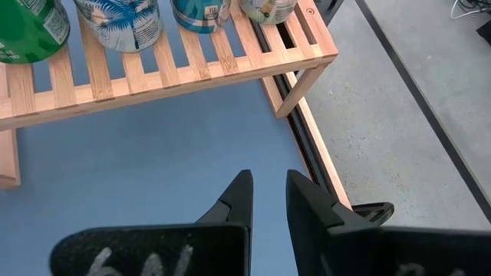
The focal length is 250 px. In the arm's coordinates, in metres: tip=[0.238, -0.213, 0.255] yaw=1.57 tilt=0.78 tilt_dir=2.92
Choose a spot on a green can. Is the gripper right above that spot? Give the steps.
Green can: at (34, 25)
Where the gripper would land: (217, 222)
Gap right in the picture ≈ -0.149 m
Gap up in the picture ≈ 0.108 m
Picture right, in the arm's axes = (cos(yaw), sin(yaw)) = (cos(1.57), sin(1.57)) = (0.001, 1.000)
Picture up, in the arm's axes = (-sin(yaw), cos(yaw)) = (-1.000, 0.001)
Move = gap right · picture right + gap up · picture up = -0.149 · (0.001, 1.000) + 0.108 · (-1.000, 0.001) = (-0.108, -0.149) m
New position = tip + move = (0.238, -0.213) + (-0.108, -0.149) = (0.130, -0.362) m
Length of the move = √((-0.108)² + (-0.149)²) = 0.184 m
Lined up (within 0.02 m)? 0.184 ≥ 0.02, so no
